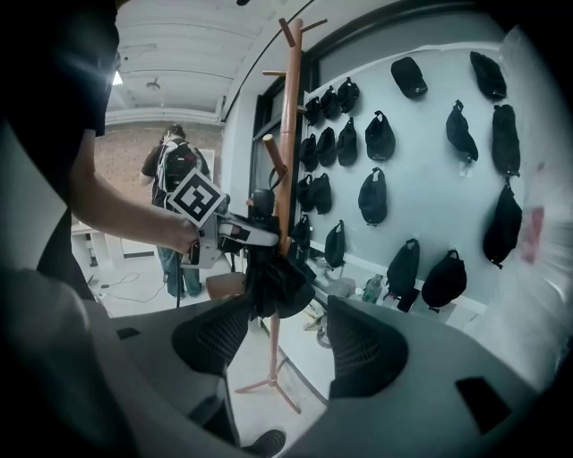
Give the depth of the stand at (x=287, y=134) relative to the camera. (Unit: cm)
About 24.8 cm
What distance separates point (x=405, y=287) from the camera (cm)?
About 44.7 cm
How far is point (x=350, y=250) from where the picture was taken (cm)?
About 75.0 cm
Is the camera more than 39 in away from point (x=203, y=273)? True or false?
True
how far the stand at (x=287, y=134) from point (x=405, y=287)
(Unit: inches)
About 27.7 in
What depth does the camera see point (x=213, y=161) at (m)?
About 2.108 m
